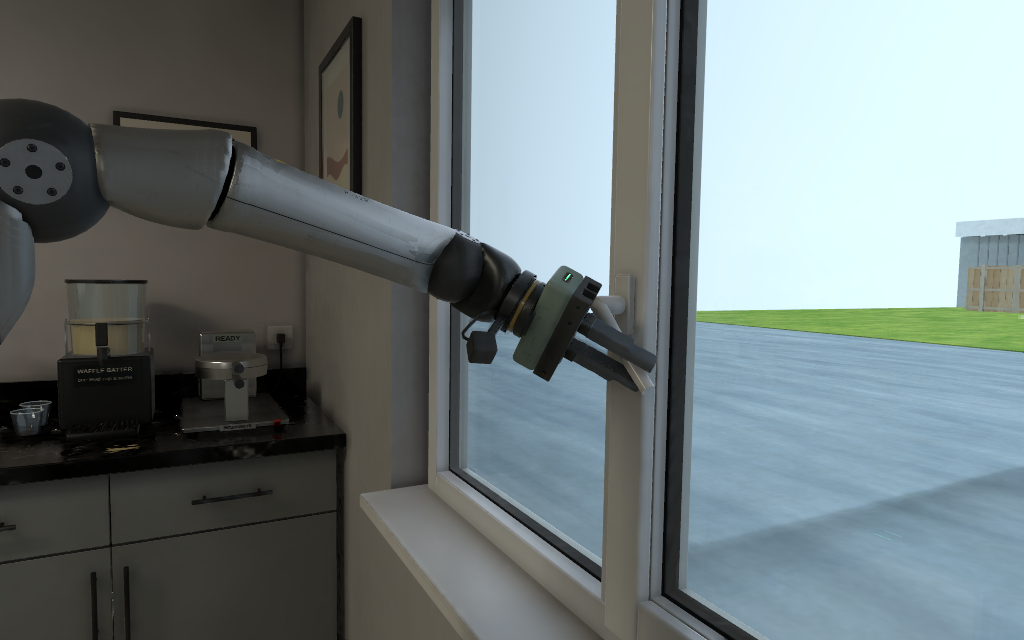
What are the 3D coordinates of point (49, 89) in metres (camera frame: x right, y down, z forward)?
(-1.396, -0.696, 1.897)

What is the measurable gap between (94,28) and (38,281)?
0.798 metres

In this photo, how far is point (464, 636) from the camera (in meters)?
0.849

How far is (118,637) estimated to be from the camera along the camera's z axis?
1.539 meters

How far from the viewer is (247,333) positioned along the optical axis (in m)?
2.048

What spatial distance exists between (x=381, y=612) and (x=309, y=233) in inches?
47.17

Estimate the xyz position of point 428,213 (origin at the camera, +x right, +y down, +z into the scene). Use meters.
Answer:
(-0.184, -0.234, 1.381)

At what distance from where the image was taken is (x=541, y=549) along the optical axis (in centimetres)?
96.8

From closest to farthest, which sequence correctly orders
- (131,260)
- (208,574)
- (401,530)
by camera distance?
(401,530)
(208,574)
(131,260)

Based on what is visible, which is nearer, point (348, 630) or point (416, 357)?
point (416, 357)

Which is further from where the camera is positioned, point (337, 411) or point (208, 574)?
point (337, 411)

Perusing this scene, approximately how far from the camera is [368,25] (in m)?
1.476

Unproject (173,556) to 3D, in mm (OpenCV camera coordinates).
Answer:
(-853, 596, 1584)

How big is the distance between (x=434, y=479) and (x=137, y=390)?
1.000 meters

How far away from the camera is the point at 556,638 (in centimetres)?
81.7

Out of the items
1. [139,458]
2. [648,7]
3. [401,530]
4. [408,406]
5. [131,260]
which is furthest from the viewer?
[131,260]

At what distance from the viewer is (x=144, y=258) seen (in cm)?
204.1

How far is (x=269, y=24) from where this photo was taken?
2167 millimetres

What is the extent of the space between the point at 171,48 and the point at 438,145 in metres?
1.311

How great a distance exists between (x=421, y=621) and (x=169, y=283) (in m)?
1.469

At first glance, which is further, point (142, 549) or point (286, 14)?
point (286, 14)

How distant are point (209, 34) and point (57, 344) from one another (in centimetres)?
110.9

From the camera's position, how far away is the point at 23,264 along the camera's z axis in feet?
1.402
